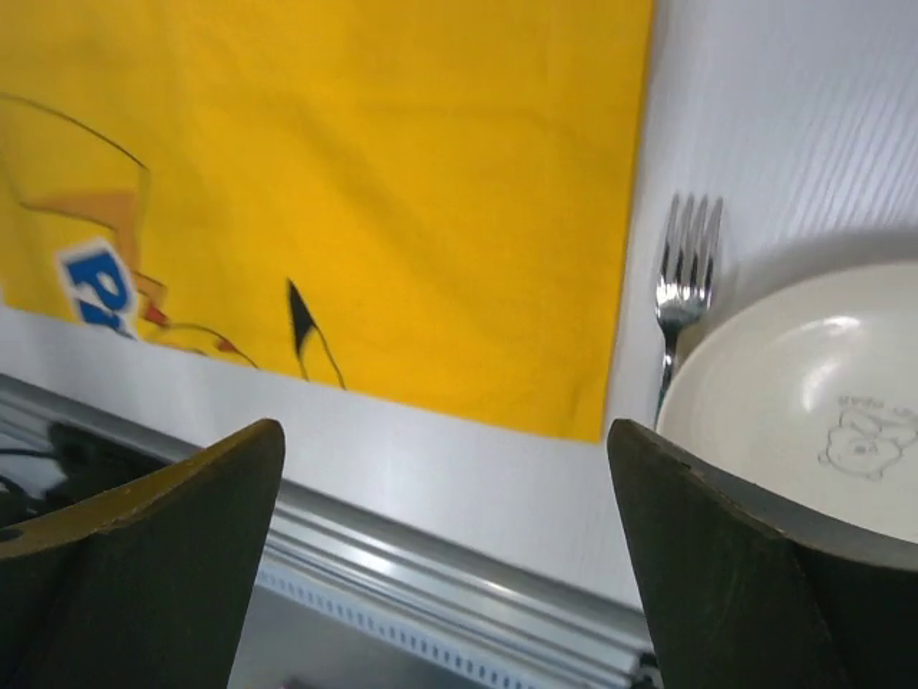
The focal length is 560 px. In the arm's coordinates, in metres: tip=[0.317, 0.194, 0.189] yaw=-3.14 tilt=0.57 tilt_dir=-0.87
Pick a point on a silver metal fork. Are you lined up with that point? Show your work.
Silver metal fork: at (686, 273)
Spot straight below the gripper: (575, 257)
Gap right in the image ~ 0.055 m
Gap up in the image ~ -0.001 m
Image right, in the arm's axes = (cos(yaw), sin(yaw)) = (cos(-3.14), sin(-3.14)) = (-1.000, -0.002)
Image up, in the arm's axes = (-sin(yaw), cos(yaw)) = (0.002, -1.000)
Move = gap right * image right + gap up * image up = 0.055 * (-1.000, -0.002) + (-0.001) * (0.002, -1.000) = (-0.055, 0.001) m
Goal = tip + move = (0.317, 0.194) + (-0.055, 0.001) = (0.262, 0.195) m
Distance to move = sqrt((-0.055)**2 + 0.001**2) = 0.055 m
Lined up (within 0.02 m)? 0.055 >= 0.02, so no
